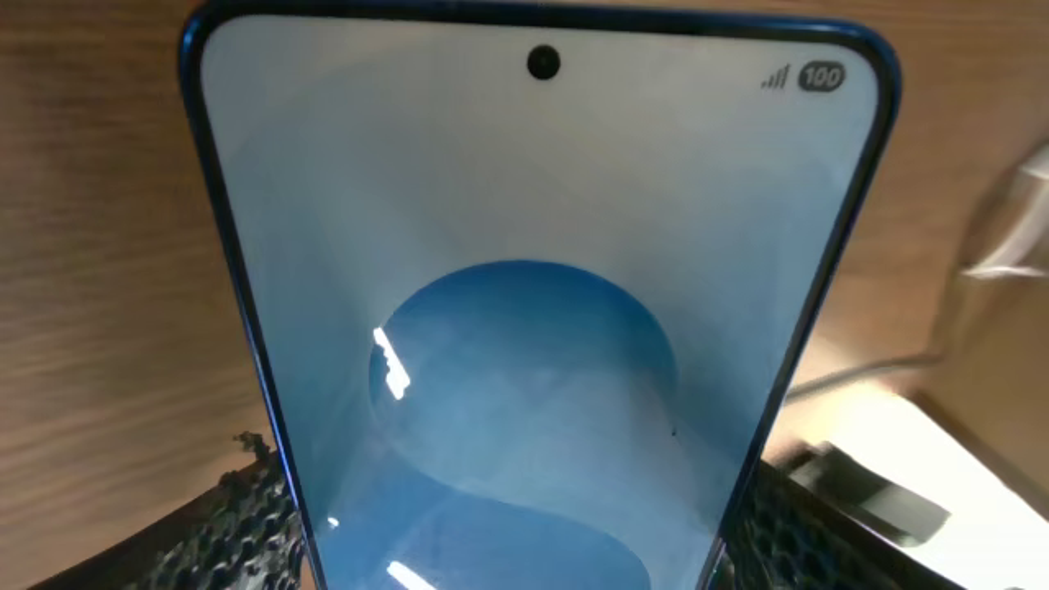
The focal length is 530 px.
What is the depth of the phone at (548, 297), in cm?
7.4
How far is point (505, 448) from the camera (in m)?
0.088
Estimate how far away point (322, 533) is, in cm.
9.6
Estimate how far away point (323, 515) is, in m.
0.094
